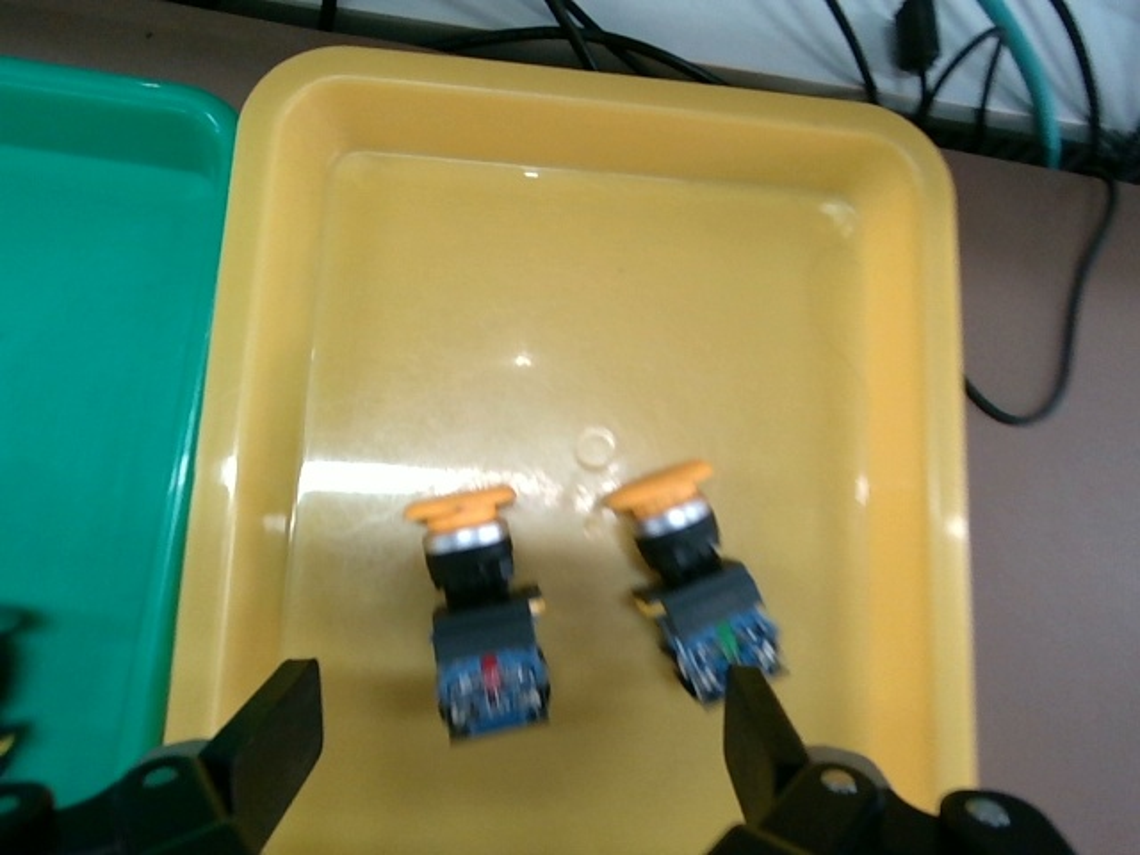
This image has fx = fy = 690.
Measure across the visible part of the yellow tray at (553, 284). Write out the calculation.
Actual span ≈ 26.5 cm
Edge pixels: (200, 451), (962, 451)
Span in pixels = 962 - 200 = 762 px
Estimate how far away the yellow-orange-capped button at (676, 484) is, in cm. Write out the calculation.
Actual span ≈ 3.6 cm
Edge pixels: (616, 510), (711, 470)
Span in pixels = sqrt((711 - 616)^2 + (510 - 470)^2) = 103 px
Distance from the camera = focal length * actual span / span in pixels = 690 * 3.6 / 103 = 24.1 cm
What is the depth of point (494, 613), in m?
0.226
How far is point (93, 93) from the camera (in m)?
0.233
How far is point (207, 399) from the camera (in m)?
0.223
